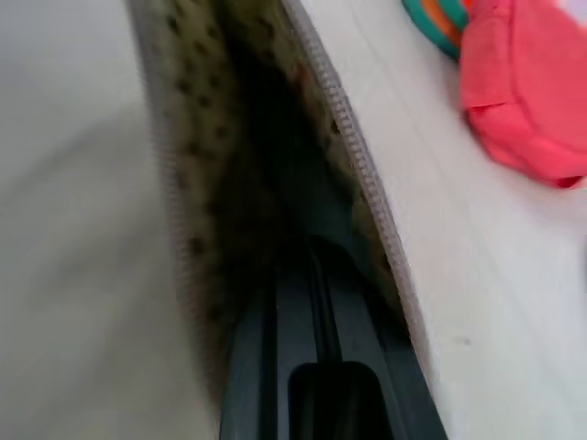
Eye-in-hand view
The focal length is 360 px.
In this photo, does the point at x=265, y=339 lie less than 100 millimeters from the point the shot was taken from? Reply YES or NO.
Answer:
YES
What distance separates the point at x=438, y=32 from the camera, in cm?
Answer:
39.7 centimeters
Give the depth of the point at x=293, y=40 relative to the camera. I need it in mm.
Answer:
77 millimeters
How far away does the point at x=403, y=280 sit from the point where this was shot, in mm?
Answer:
69 millimeters
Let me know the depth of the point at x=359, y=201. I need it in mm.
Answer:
75 millimeters
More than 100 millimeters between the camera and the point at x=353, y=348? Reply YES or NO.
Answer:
NO
